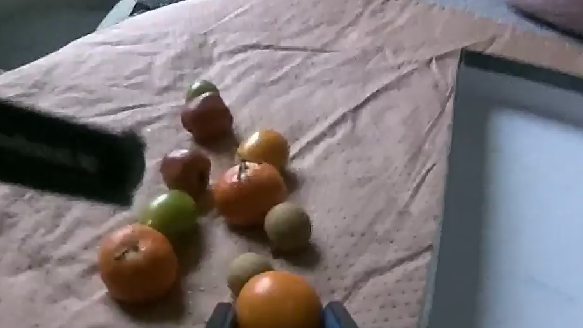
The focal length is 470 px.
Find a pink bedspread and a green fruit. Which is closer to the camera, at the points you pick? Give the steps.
Pink bedspread: pixel (341, 66), depth ~ 43.5 cm
Green fruit: pixel (172, 213), depth ~ 25.4 cm
Comparison: 25.4 < 43.5
Closer to the camera: green fruit
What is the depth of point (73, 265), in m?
0.24
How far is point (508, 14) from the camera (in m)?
0.60
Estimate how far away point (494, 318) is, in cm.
21.6
